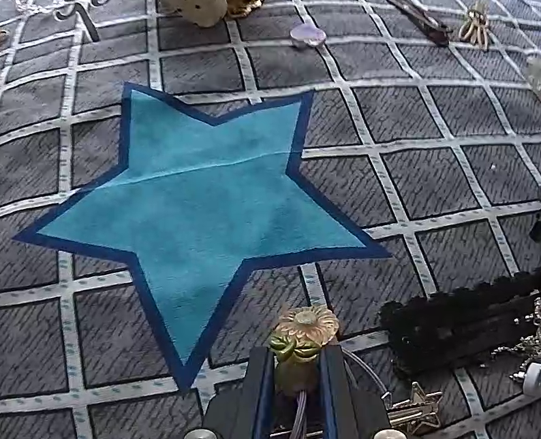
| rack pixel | Can't see any rack |
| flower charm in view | Yes |
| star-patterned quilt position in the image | (225, 221) |
